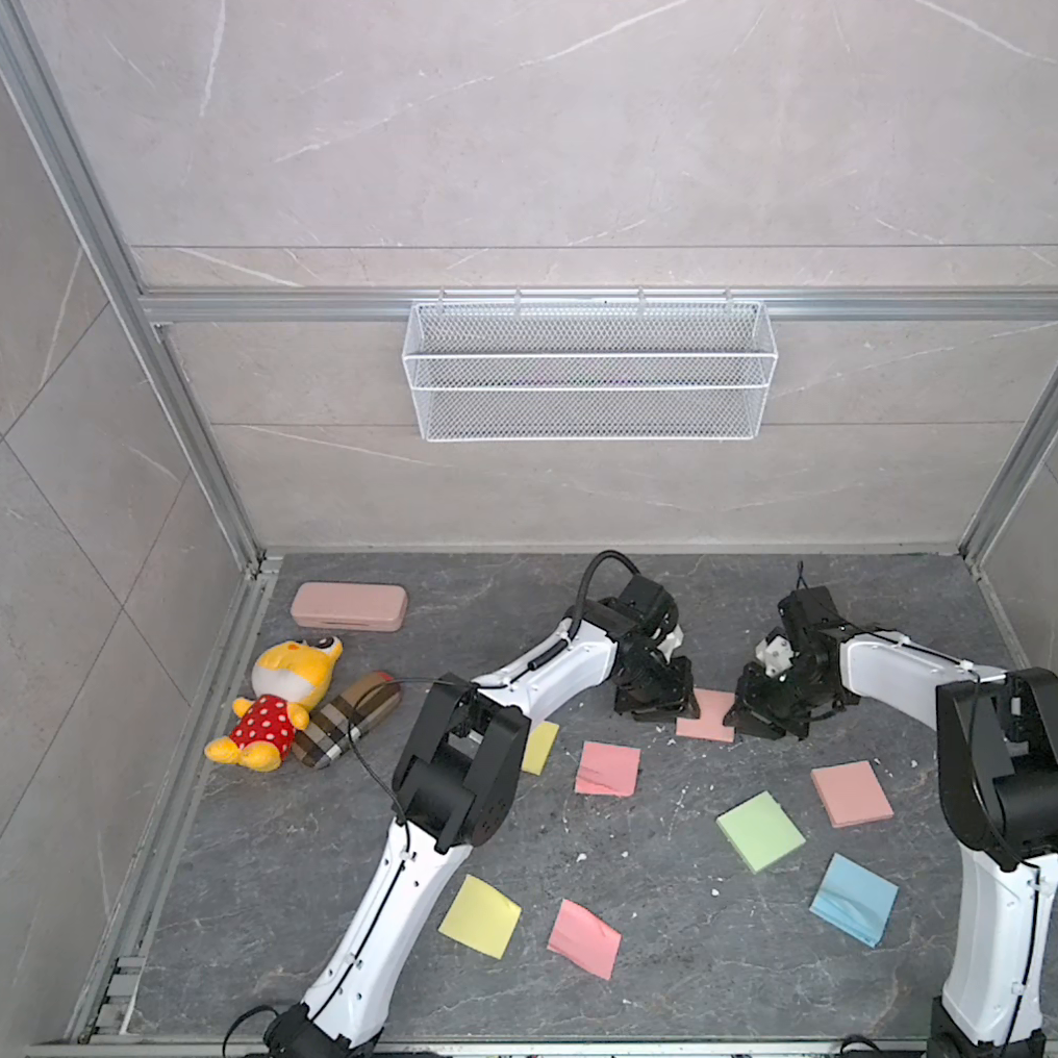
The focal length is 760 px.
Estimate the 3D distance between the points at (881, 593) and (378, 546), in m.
0.818
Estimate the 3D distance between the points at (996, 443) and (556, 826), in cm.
84.3
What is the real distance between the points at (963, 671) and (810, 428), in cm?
57.8
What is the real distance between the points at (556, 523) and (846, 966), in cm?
74.1
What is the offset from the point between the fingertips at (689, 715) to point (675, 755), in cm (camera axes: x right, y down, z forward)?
-2.2, 5.0, -1.9
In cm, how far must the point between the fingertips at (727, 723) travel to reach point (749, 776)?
7.8
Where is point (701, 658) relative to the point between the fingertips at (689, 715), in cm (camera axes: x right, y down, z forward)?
2.7, -7.3, 7.2
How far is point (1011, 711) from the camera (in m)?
0.609
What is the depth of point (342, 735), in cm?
98.2
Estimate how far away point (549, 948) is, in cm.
82.1
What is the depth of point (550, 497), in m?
1.172
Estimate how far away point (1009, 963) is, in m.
0.611
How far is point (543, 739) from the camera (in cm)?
100.9
